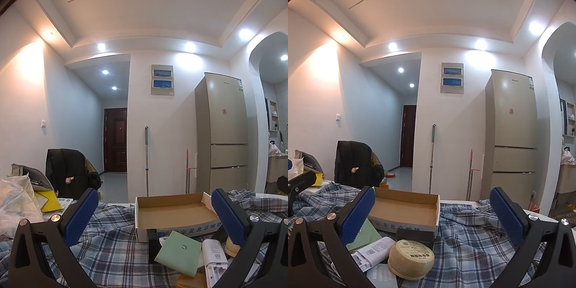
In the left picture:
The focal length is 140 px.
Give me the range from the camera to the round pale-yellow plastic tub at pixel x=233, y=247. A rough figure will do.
15 cm from the camera.
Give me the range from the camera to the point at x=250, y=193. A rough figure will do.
38 cm from the camera.
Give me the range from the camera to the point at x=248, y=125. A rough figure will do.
148 cm from the camera.
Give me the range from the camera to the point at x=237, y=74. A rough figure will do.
160 cm from the camera.
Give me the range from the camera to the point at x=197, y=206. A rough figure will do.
39 cm from the camera.
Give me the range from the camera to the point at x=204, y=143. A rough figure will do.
145 cm from the camera.
